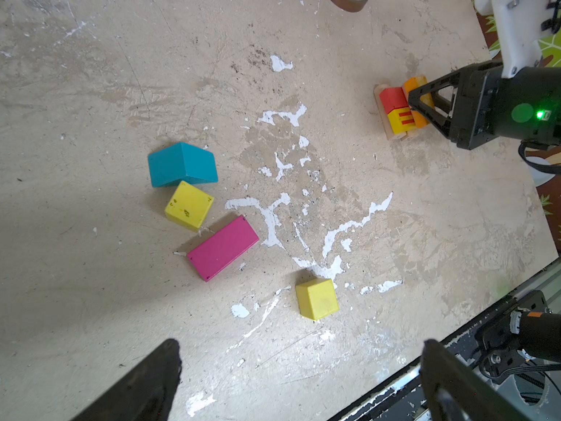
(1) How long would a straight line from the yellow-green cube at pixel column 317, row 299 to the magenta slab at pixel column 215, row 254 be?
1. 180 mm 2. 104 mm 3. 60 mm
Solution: 2. 104 mm
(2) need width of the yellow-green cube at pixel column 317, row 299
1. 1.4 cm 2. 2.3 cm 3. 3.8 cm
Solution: 3. 3.8 cm
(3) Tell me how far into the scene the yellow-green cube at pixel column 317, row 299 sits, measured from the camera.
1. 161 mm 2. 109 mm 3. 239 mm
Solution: 3. 239 mm
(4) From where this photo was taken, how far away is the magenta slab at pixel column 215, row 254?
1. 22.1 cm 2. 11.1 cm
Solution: 1. 22.1 cm
